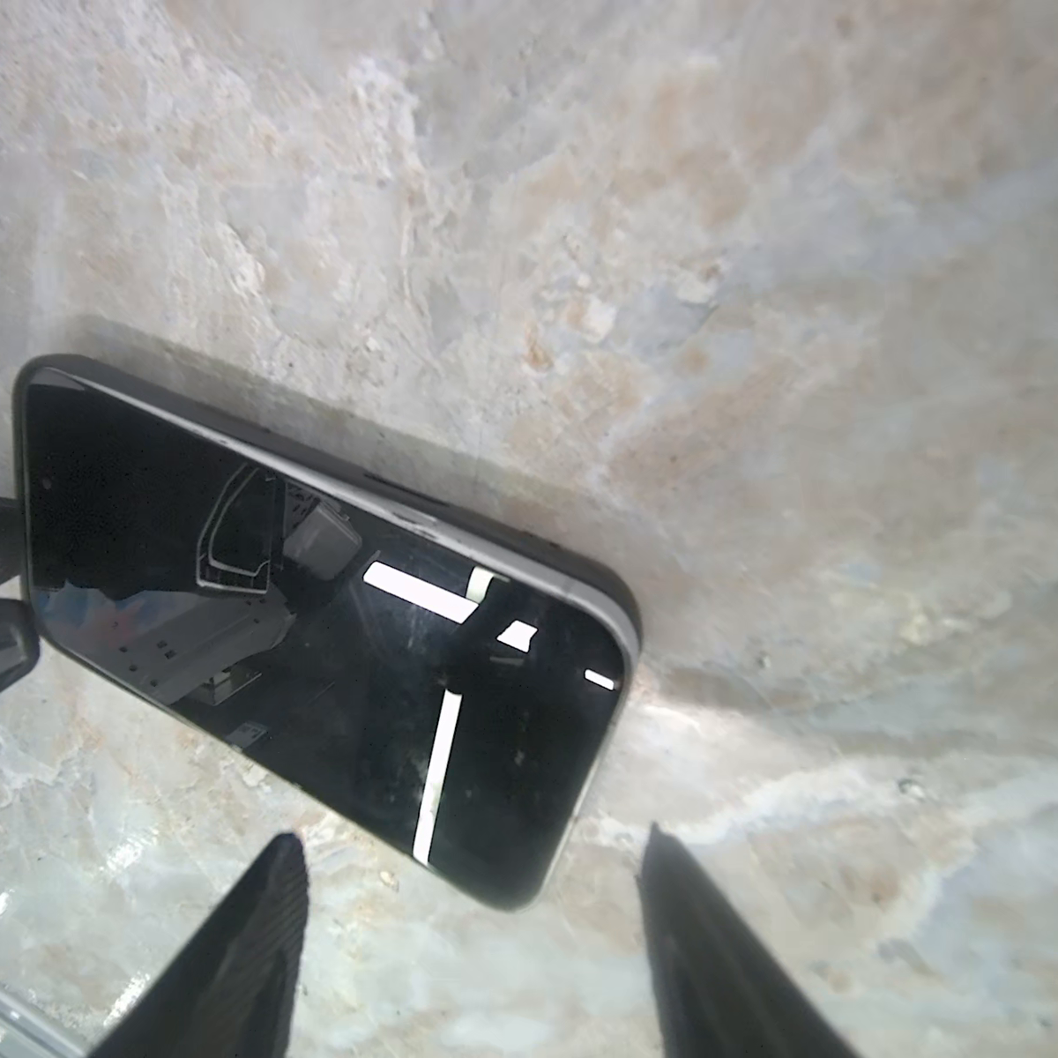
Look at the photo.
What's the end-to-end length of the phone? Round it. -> 15 centimeters
